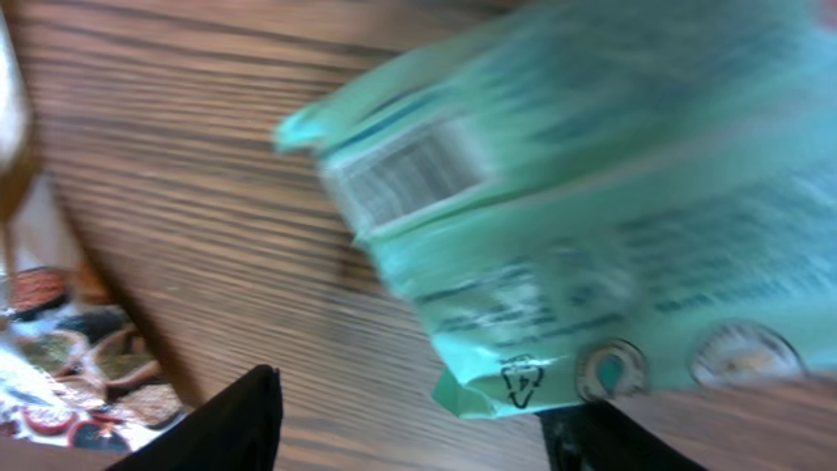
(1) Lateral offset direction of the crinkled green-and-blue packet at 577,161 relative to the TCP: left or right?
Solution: Right
